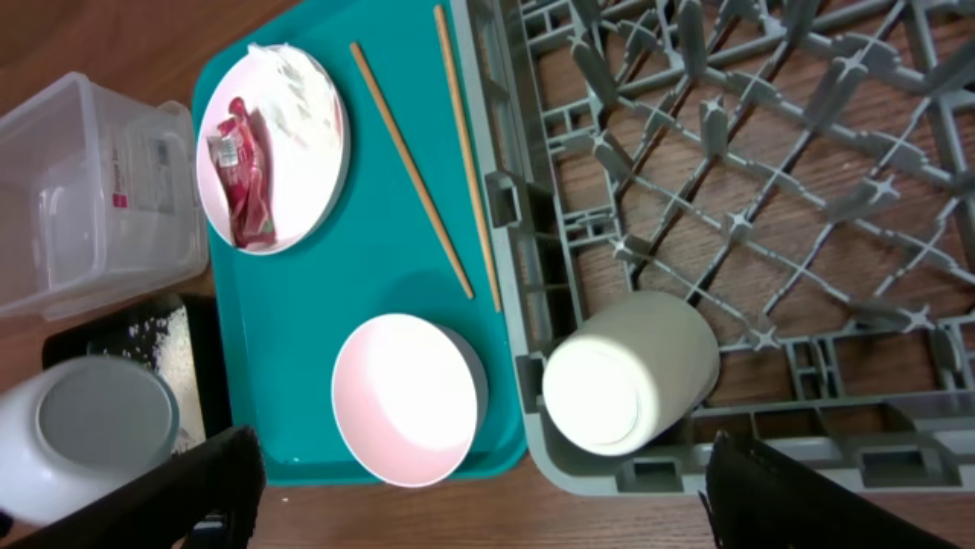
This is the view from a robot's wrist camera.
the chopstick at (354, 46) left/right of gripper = left
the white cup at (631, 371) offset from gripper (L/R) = right: 2.5 in
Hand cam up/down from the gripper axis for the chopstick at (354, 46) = up
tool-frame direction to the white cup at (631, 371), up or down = down
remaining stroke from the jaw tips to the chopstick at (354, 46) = 15.3 in
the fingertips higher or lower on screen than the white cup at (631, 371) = lower
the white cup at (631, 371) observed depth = 8.3 in
